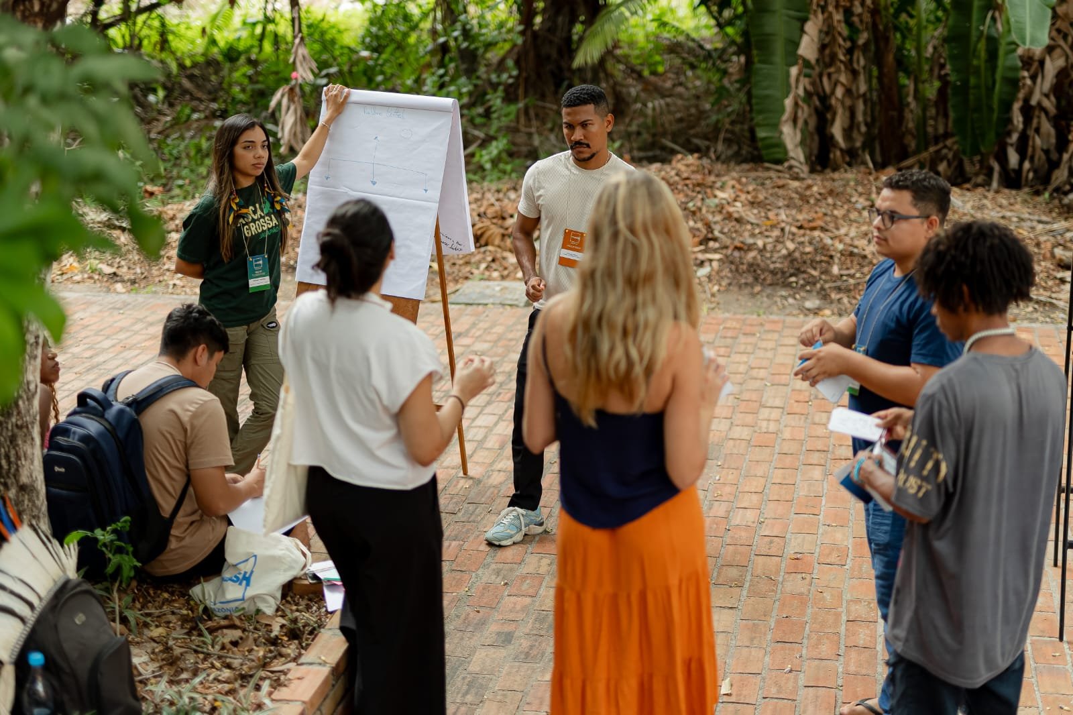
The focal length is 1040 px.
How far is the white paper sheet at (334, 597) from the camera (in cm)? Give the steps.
Edge pixels: (328, 581), (333, 612)
Real size ~ 13.0 cm
Size in the image = sqrt((333 - 328)**2 + (612 - 581)**2) = 31 px
Distance from the camera = focal length * real size / size in the image = 1040 * 13.0 / 31 = 436.1 cm
